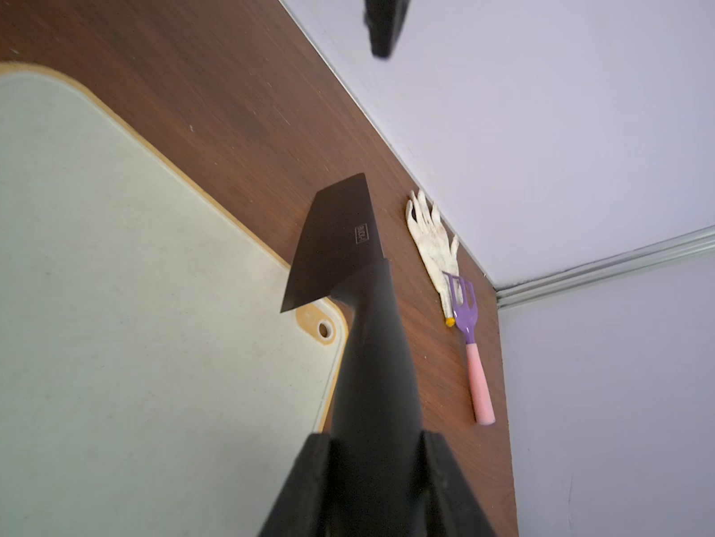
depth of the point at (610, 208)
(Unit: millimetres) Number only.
553

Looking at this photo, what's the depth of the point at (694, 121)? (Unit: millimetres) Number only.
435

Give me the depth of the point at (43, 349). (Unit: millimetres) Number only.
143

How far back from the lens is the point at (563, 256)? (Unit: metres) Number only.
0.644

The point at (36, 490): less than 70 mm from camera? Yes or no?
No

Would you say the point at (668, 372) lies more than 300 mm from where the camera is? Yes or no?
Yes

